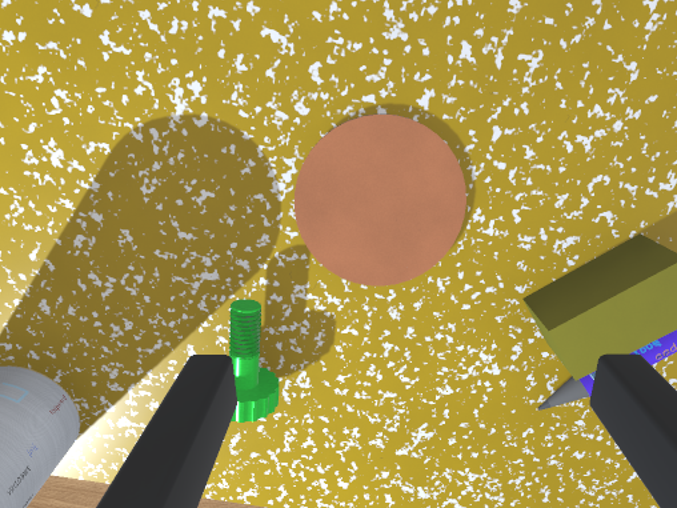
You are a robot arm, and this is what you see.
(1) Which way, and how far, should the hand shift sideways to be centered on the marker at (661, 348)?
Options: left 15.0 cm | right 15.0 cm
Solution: right 15.0 cm
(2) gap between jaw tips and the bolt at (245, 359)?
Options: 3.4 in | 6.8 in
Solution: 6.8 in
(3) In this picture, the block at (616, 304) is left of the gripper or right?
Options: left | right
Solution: right
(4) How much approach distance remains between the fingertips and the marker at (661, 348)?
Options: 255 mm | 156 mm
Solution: 156 mm
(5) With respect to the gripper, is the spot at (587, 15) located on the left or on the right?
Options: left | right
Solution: right
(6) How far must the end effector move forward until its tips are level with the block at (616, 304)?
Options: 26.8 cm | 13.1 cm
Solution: 13.1 cm
